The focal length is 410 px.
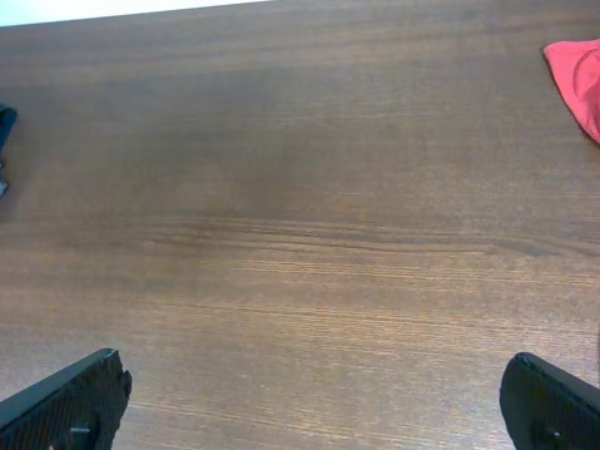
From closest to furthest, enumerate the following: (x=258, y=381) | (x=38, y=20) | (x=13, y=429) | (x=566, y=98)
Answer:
(x=13, y=429), (x=258, y=381), (x=566, y=98), (x=38, y=20)

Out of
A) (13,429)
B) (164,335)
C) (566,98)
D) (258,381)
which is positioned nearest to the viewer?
(13,429)

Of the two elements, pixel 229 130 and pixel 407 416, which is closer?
pixel 407 416

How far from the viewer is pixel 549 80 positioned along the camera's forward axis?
0.475 meters

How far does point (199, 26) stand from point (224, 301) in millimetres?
450

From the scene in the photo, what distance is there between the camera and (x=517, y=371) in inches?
3.46

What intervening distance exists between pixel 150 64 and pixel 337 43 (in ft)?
0.933

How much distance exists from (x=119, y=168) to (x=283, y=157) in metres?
0.221

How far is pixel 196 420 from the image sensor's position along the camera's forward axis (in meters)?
0.385

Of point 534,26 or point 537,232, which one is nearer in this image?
point 537,232

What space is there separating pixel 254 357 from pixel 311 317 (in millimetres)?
67

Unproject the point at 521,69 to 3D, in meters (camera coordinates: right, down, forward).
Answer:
(0.274, -0.192, 0.490)

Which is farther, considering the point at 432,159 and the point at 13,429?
the point at 432,159

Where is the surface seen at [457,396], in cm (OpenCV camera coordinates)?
(13.9, 15.1, 35.1)

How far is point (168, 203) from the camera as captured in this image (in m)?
0.501

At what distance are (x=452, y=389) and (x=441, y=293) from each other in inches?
3.41

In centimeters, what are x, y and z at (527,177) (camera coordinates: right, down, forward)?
(24.5, -5.1, 42.7)

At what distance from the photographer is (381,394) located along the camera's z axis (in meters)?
0.364

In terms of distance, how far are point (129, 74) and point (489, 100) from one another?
20.18 inches

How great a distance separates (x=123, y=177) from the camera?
53.3 cm

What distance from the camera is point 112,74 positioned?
629 mm

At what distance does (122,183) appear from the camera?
1.735 feet

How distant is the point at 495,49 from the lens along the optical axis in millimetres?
511
